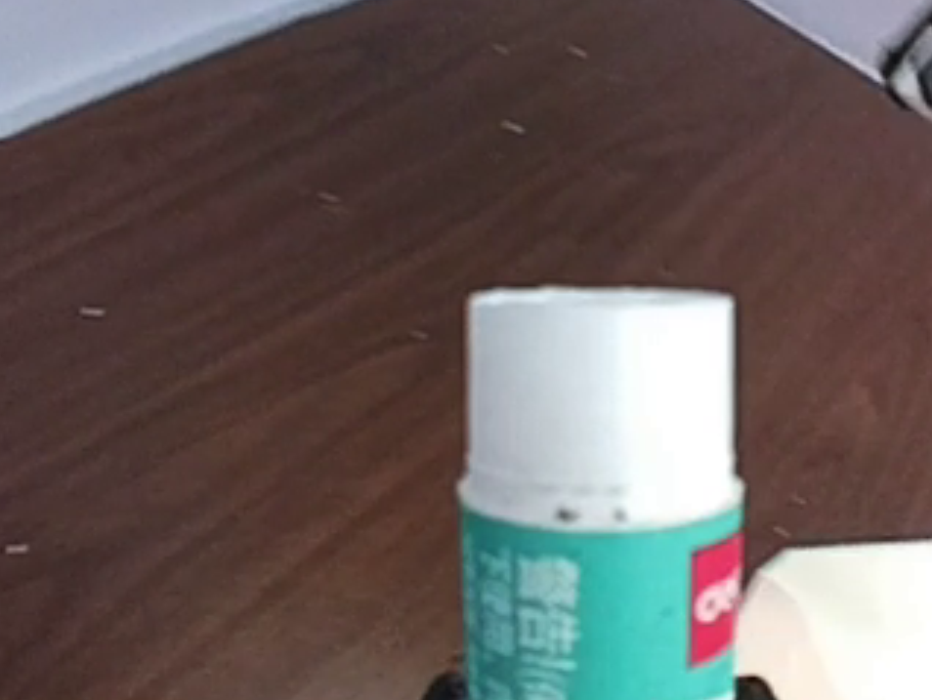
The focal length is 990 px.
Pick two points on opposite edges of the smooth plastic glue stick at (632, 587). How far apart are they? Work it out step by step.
Actual size ≈ 2.1 cm
Edges: (464, 587), (740, 587)
Apparent size = 740 − 464 = 276 px
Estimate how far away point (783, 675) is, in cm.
37.5
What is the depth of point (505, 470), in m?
0.069
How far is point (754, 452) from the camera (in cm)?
46.3
